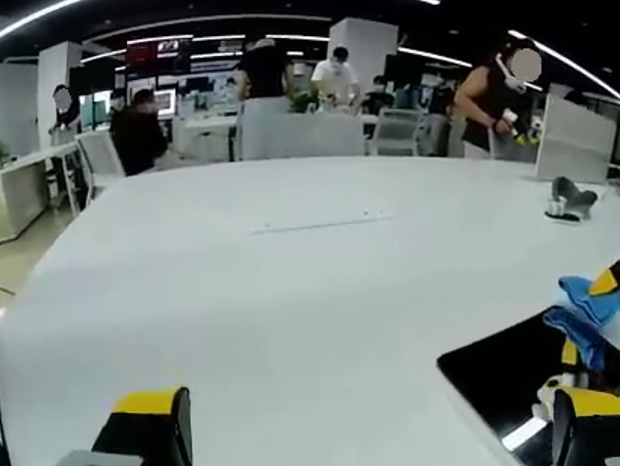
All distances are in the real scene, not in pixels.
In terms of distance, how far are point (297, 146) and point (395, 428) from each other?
1.16 metres

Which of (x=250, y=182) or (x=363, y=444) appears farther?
(x=250, y=182)

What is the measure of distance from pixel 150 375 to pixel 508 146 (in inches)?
70.39

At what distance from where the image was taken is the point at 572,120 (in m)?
0.98

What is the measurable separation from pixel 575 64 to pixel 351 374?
19.866 feet

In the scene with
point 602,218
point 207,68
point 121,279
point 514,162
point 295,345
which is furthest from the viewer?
point 207,68

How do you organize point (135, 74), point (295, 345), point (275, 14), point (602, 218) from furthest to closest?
1. point (275, 14)
2. point (135, 74)
3. point (602, 218)
4. point (295, 345)

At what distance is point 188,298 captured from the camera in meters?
0.41

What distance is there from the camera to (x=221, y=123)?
8.501 feet

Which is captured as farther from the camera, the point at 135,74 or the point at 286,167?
the point at 135,74

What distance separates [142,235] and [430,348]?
593 millimetres

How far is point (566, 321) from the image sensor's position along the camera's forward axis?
304 millimetres

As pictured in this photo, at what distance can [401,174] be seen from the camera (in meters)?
1.03

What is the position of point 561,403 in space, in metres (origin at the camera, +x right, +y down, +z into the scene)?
(0.083, 0.057, 0.072)

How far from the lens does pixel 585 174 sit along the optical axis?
3.705 ft

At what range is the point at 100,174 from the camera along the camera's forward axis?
1.67m

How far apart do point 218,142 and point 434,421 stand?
8.833 ft

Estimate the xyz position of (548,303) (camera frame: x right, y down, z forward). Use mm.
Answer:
(336, 96, 357)

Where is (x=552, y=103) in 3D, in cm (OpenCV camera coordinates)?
(91.7, -54.9, 92.2)

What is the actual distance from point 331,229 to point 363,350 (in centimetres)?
32.5

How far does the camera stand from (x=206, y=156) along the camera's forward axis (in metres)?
2.61

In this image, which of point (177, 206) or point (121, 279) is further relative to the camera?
point (177, 206)

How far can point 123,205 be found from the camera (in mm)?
831
